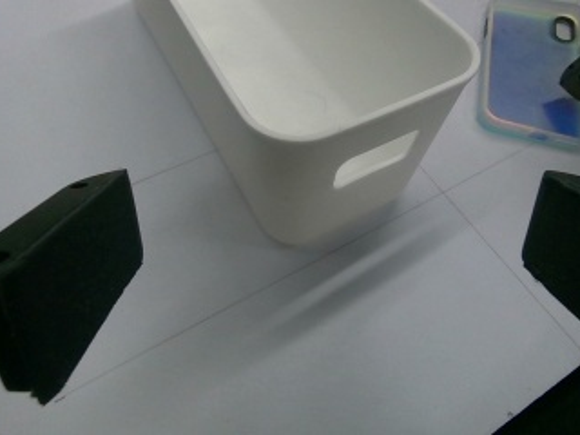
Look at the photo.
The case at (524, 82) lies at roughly 273 millimetres from the camera.
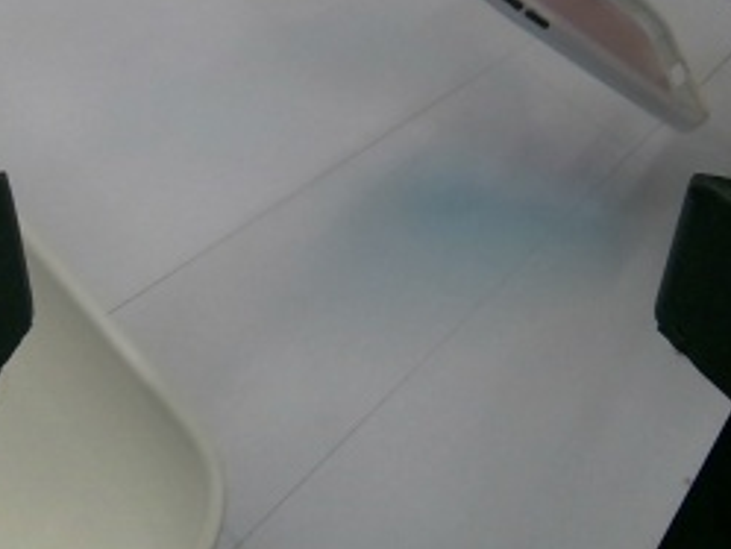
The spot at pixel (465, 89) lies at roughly 364 millimetres from the camera.
